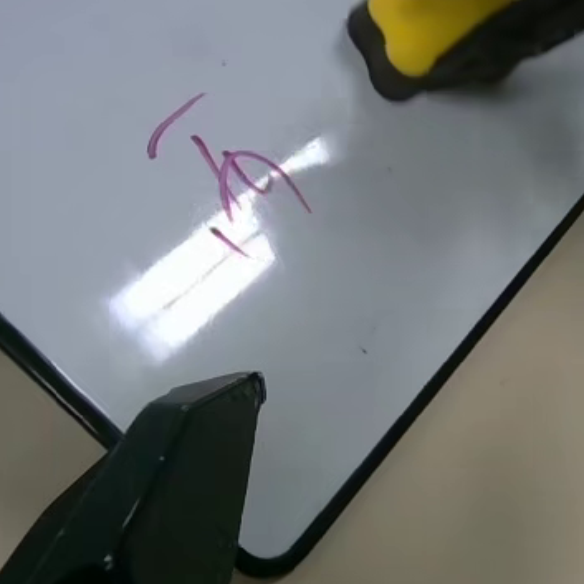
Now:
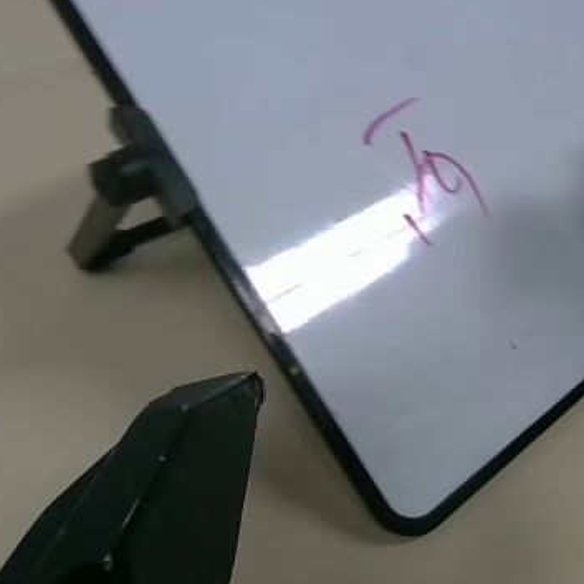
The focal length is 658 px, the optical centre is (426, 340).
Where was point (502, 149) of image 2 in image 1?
[315, 132]
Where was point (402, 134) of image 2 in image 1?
[195, 138]
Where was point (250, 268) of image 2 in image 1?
[32, 330]
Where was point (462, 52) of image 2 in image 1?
[251, 29]
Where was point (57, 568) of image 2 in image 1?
on the gripper
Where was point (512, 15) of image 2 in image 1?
out of view
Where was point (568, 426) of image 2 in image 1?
[435, 416]
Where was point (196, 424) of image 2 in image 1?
on the gripper
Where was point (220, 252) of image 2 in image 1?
out of view
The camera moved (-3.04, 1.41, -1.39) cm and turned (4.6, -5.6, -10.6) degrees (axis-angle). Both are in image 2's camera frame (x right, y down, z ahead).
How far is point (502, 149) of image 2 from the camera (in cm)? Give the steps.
In image 1: (315, 132)
Lens distortion: small
With the camera's turn undone = (315, 132) rotated by (-4.6, 5.6, 10.6) degrees = (416, 180)
Disparity in x = 416 - 502 = -86 px
Pixels from centre = 416 - 426 = -10 px
Depth = (focal length · move right - pixels from centre · move ahead) / disparity = (658 · (-3.04) - (-10) · (-1.39)) / (-86) = (-2000.32 - 13.9) / (-86) = -2014.22 / (-86) = 23.4 cm
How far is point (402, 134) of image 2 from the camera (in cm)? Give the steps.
In image 1: (195, 138)
Lens distortion: small
With the camera's turn undone = (195, 138) rotated by (-4.6, 5.6, 10.6) degrees = (303, 168)
Disparity in x = 303 - 402 = -99 px
Pixels from centre = 303 - 426 = -123 px
Depth = (focal length · move right - pixels from centre · move ahead) / disparity = (658 · (-3.04) - (-123) · (-1.39)) / (-99) = (-2000.32 - 170.97) / (-99) = -2171.29 / (-99) = 21.9 cm
